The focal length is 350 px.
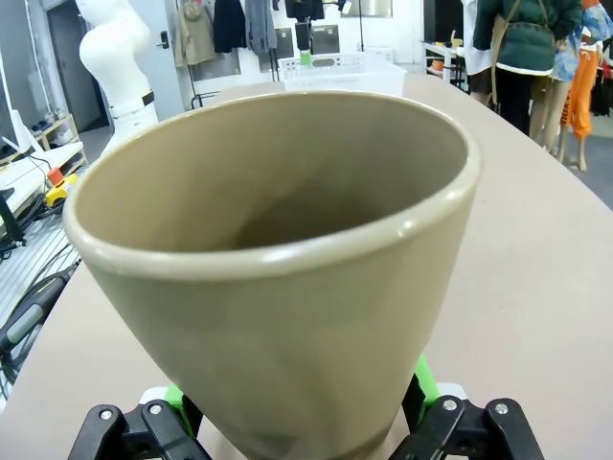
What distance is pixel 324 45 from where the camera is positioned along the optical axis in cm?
344.6

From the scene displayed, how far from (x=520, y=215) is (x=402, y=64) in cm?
392.6

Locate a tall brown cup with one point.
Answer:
(288,287)

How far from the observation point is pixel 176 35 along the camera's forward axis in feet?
10.032

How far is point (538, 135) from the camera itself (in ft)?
5.710

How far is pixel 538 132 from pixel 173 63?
3.477 meters

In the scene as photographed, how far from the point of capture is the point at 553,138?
5.554 feet

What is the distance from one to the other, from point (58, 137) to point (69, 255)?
297.7cm

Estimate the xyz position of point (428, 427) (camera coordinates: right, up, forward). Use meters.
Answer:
(0.032, -0.049, 0.080)

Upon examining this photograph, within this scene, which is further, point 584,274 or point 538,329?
point 584,274

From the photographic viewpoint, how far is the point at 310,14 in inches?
25.42

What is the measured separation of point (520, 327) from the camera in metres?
0.203

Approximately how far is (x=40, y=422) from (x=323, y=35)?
4031 millimetres

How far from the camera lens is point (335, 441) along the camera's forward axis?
8.7 centimetres

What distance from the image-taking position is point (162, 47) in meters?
3.103

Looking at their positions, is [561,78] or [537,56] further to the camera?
[561,78]

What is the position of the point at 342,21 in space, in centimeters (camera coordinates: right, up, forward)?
(37.5, 242.1, 327.5)

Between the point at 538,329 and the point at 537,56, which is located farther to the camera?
the point at 537,56
